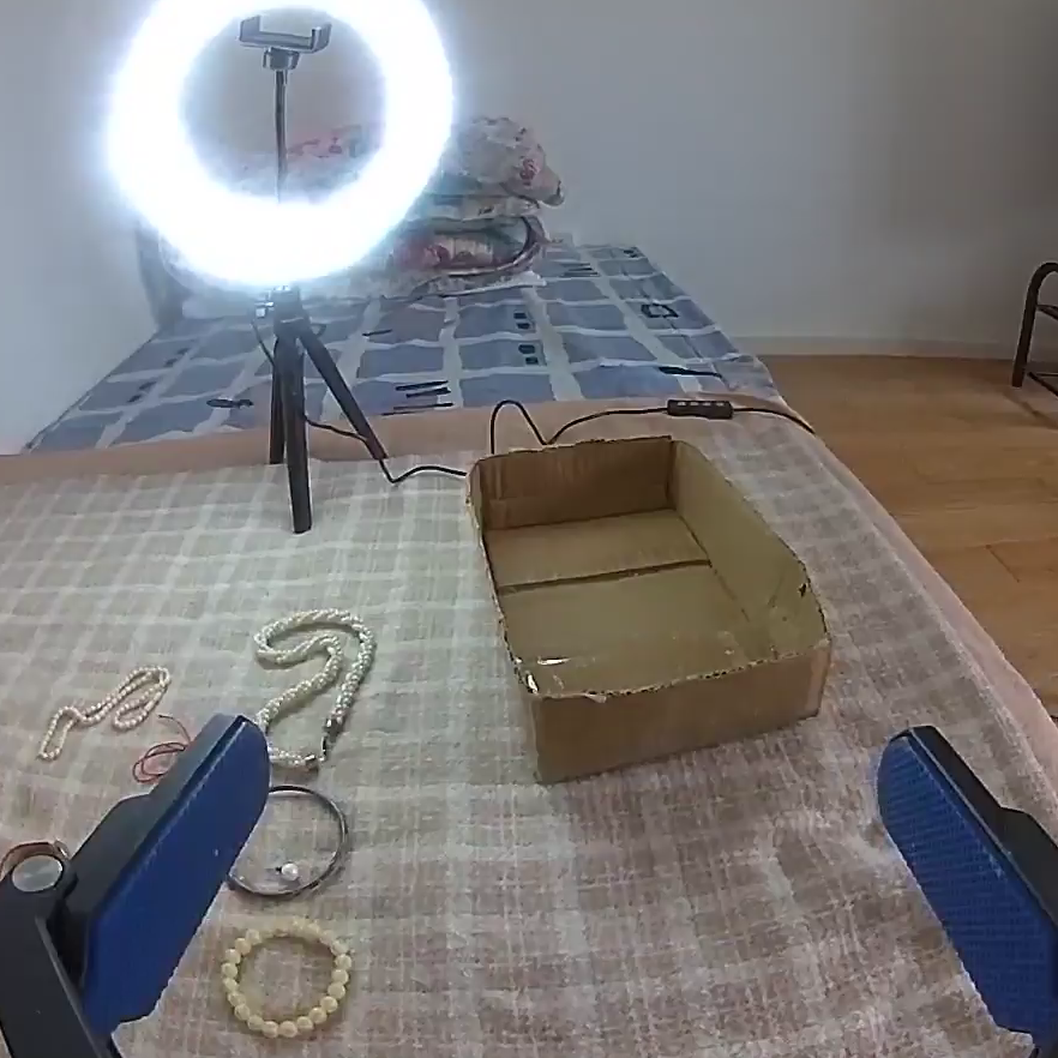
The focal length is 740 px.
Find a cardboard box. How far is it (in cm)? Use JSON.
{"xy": [657, 621], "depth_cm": 47.4}
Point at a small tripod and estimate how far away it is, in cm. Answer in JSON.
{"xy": [284, 312], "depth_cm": 57.9}
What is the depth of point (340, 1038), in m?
0.240
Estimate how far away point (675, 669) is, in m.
0.427
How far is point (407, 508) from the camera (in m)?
0.618
